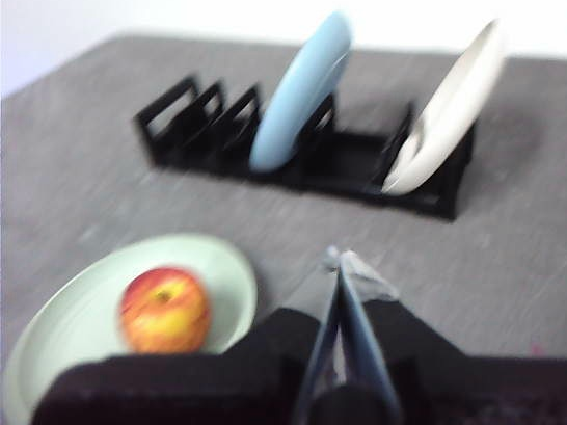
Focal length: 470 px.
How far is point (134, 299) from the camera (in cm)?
36.7
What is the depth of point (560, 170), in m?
0.535
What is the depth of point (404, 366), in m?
0.067
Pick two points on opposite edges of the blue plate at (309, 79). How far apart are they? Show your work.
Actual span ≈ 18.6 cm
Edge pixels: (254, 169), (346, 21)
Apparent span = √((346 − 254)² + (169 − 21)²) = 174 px
